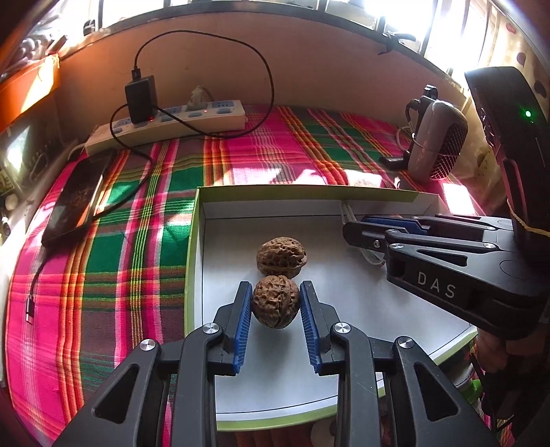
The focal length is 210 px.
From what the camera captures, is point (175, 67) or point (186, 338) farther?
point (175, 67)

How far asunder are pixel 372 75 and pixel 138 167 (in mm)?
475

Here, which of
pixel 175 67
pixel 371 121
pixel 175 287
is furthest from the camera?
pixel 371 121

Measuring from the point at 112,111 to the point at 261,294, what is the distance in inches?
17.44

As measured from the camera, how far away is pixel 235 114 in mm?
257

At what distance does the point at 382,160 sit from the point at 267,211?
22.2 cm

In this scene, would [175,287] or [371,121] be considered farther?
[371,121]

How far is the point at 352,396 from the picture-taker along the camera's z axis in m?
0.044

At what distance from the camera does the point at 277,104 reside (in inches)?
14.45

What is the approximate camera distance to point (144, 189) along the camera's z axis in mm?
186

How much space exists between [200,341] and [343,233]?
12.7 centimetres

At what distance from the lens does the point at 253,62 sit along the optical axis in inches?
11.37

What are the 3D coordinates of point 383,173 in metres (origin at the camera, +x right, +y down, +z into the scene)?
(0.150, -0.083, 0.256)

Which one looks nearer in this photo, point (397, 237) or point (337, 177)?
point (397, 237)

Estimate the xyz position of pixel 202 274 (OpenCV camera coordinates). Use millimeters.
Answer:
(-49, 28, 137)

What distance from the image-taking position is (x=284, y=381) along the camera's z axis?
10.3 centimetres

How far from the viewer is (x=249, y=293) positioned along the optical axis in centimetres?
11.2

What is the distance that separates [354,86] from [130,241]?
0.479m

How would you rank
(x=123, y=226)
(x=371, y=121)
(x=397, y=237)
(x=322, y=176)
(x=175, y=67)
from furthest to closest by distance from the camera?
(x=371, y=121), (x=175, y=67), (x=322, y=176), (x=123, y=226), (x=397, y=237)

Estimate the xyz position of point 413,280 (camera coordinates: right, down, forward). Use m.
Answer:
(0.061, 0.020, 0.078)

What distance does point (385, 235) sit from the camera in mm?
113

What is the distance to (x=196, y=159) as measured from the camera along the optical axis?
221 millimetres

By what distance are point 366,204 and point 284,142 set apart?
0.482 ft
